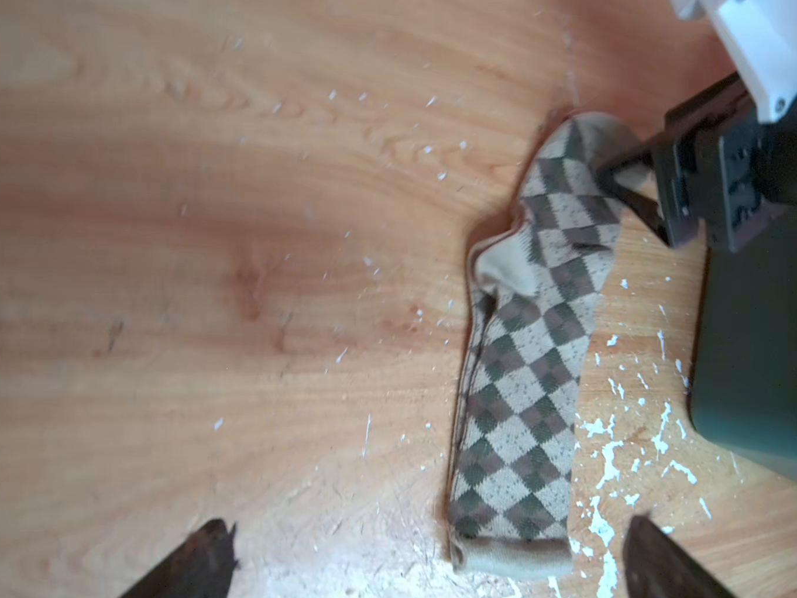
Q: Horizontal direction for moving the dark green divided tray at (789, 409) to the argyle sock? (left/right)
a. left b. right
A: a
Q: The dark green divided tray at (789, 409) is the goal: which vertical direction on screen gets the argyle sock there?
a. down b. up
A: a
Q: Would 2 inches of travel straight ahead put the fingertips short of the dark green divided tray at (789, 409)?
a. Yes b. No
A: a
